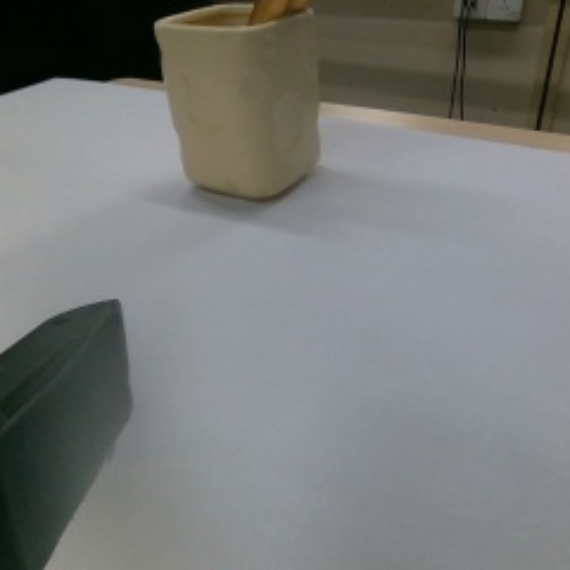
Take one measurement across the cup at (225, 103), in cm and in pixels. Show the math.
Physical span ≈ 9.5 cm
Edges: (173, 109), (319, 93)
Span in pixels = √((319 − 173)² + (109 − 93)²) = 147 px
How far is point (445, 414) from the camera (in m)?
0.20
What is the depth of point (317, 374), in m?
0.22
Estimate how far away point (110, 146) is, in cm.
44.7
